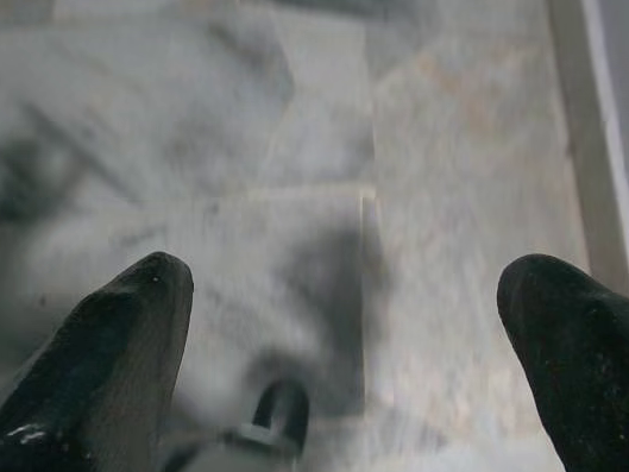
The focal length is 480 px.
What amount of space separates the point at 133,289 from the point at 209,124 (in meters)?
0.648

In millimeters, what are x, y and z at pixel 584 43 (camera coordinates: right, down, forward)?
(368, -263, 659)

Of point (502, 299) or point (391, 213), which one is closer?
point (502, 299)

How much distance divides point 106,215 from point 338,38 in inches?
16.55

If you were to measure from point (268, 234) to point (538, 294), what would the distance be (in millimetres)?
577

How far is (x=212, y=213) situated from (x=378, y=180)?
0.234 m

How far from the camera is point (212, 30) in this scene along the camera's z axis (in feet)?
2.391

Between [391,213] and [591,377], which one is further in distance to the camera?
[391,213]

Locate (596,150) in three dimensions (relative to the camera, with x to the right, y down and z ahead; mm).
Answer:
(380, -116, 648)

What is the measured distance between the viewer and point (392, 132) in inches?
27.04

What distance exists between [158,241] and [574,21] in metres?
0.653

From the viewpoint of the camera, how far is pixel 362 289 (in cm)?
63.9

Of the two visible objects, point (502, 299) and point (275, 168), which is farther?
point (275, 168)

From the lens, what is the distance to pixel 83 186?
0.679 metres

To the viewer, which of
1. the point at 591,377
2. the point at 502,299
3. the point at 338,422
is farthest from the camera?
the point at 338,422

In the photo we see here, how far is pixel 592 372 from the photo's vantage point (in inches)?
2.69

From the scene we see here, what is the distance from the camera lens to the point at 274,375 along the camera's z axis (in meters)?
0.614

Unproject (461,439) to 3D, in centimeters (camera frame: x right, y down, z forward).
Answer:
(18.7, 25.8, 60.3)

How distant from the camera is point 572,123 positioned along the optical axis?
68.8 centimetres

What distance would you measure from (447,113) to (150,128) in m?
0.426

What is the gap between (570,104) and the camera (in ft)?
2.264

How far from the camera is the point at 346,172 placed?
2.208ft

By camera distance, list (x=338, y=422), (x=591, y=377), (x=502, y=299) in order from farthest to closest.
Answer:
(x=338, y=422)
(x=502, y=299)
(x=591, y=377)
